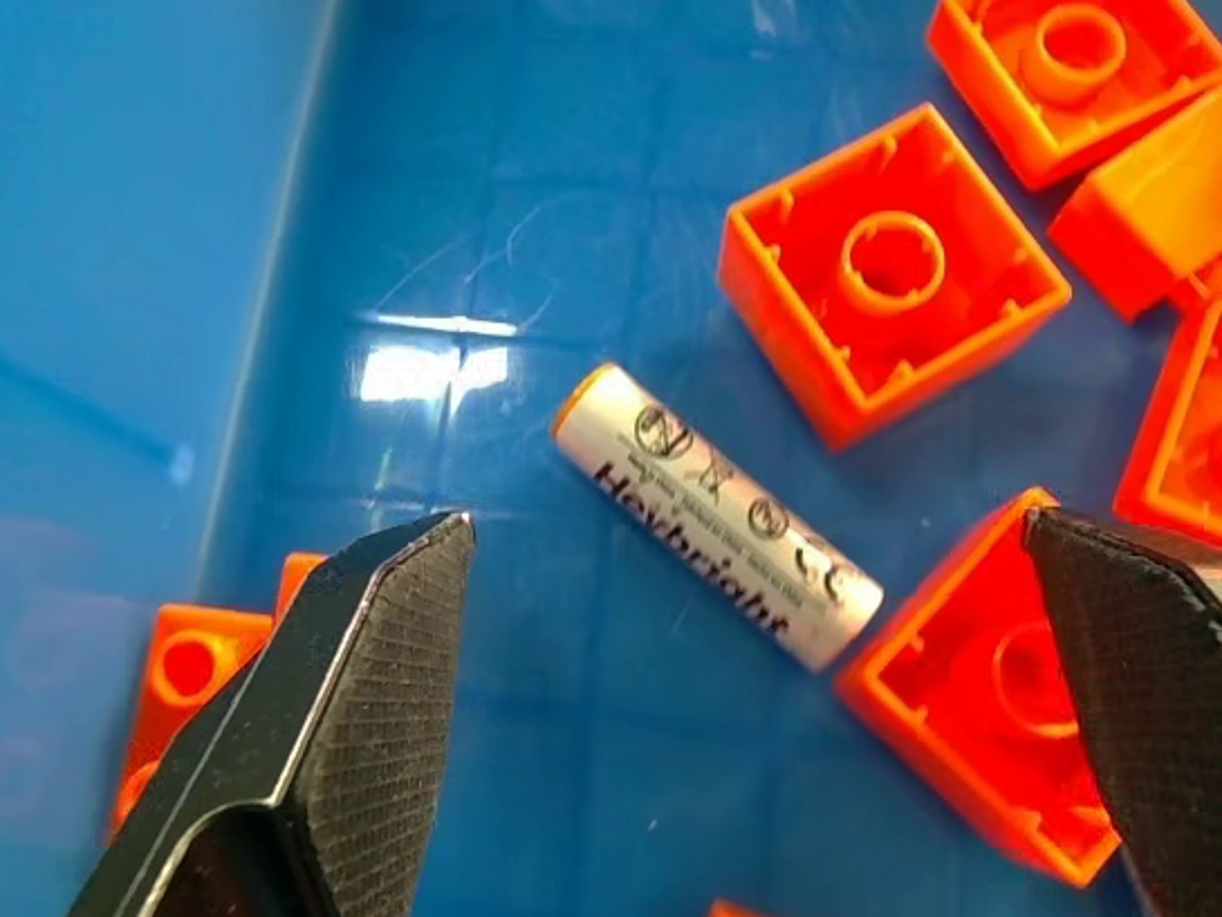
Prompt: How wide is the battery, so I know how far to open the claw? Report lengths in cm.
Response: about 1.5 cm

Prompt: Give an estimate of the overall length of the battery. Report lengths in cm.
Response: about 5.1 cm

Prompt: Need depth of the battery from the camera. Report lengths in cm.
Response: about 12.2 cm

